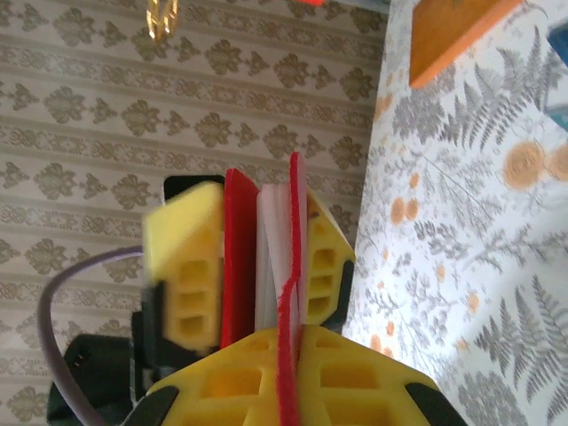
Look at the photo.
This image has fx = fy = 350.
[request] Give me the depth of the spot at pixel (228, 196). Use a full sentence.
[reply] Relative to the camera, the spot at pixel (228, 196) sits at a depth of 11.6 centimeters.
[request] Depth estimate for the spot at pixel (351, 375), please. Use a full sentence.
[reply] Along the camera's viewing axis, the spot at pixel (351, 375) is 7.2 centimeters out.
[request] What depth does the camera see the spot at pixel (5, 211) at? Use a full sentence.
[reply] The distance between the lens and the spot at pixel (5, 211) is 62.3 centimeters.
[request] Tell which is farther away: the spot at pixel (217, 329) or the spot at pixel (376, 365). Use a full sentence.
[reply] Between the spot at pixel (217, 329) and the spot at pixel (376, 365), the more distant from the lens is the spot at pixel (217, 329).
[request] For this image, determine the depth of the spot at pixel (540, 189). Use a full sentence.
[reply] The distance from the camera to the spot at pixel (540, 189) is 26.9 centimeters.
